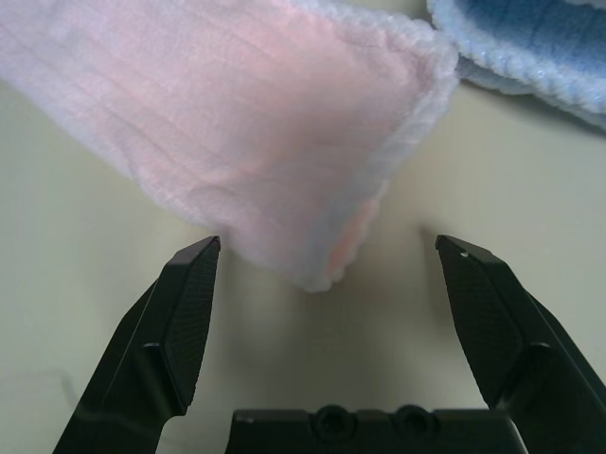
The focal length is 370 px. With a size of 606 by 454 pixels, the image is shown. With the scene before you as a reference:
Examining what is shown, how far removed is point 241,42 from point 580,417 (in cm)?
19.7

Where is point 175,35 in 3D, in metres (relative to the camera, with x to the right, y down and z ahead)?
(-0.065, -0.103, 0.201)

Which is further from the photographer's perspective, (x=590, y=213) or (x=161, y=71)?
(x=161, y=71)

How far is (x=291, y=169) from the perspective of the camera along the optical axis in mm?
167

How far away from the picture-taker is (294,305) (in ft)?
0.50

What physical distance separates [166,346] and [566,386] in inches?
3.11

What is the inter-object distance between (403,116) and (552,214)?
0.07 meters

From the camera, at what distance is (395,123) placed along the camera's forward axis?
163 millimetres

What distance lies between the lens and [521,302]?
8.5 cm

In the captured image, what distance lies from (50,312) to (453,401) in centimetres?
17.3

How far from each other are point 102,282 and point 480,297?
0.510 feet

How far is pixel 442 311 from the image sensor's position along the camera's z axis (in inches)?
5.50

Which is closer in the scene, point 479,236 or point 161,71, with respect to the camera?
point 479,236

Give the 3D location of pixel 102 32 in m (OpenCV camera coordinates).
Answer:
(-0.109, -0.110, 0.210)

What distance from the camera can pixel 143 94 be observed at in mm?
197

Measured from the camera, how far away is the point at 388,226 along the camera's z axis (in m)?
0.15

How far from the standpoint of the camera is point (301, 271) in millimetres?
154

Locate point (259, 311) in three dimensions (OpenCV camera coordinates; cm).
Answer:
(-1.5, 3.5, 15.4)

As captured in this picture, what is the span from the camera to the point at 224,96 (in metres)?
0.19

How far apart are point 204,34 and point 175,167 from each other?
76 millimetres
